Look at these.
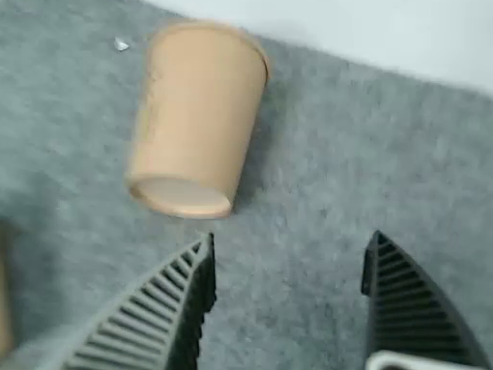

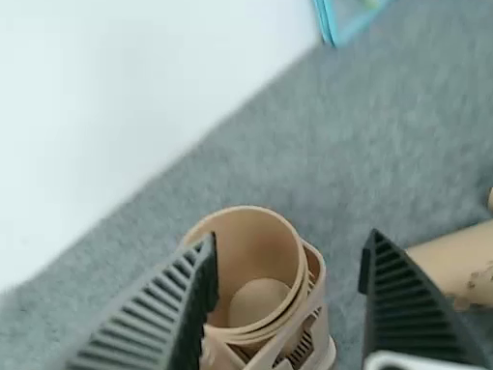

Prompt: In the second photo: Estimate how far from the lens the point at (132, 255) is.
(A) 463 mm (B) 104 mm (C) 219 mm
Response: A

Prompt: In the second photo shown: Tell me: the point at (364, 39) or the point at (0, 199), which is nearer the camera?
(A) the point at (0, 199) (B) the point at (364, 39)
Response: A

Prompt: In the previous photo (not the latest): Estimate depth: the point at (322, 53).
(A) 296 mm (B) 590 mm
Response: A

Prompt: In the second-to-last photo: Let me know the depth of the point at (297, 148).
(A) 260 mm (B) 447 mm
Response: A

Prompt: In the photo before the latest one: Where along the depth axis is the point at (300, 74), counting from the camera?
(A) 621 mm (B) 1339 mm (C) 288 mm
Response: C

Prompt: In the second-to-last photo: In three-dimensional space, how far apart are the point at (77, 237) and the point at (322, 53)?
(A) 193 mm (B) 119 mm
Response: A

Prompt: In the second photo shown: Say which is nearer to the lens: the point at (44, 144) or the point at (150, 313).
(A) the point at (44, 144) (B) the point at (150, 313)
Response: B

